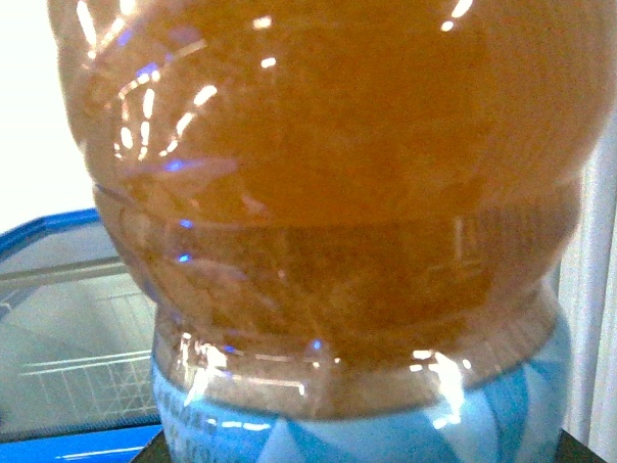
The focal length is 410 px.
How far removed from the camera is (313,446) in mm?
88

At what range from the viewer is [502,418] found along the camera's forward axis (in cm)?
9.5

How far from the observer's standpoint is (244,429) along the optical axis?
0.092 meters

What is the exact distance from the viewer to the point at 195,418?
0.325 feet

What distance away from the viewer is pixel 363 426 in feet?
0.302

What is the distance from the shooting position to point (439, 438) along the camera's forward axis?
89 mm

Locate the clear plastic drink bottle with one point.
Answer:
(329, 187)

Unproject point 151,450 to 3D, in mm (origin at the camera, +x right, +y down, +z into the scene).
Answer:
(-37, 51, 95)

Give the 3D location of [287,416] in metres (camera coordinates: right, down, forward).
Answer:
(-0.005, 0.044, 0.097)

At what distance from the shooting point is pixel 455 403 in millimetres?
100

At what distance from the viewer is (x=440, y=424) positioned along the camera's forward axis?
9.3cm
